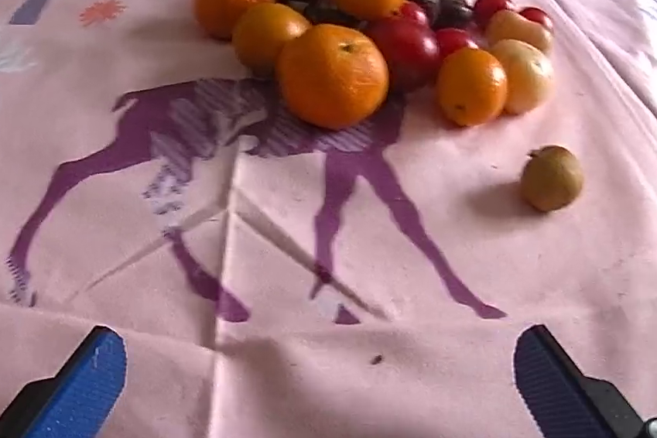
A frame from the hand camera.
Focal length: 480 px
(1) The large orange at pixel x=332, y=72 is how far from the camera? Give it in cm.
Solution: 18.8 centimeters
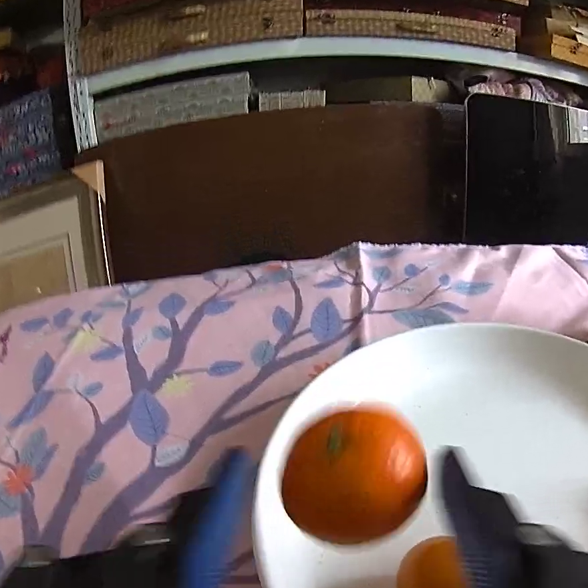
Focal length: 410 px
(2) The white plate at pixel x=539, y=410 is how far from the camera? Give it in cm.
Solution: 24.1 centimeters
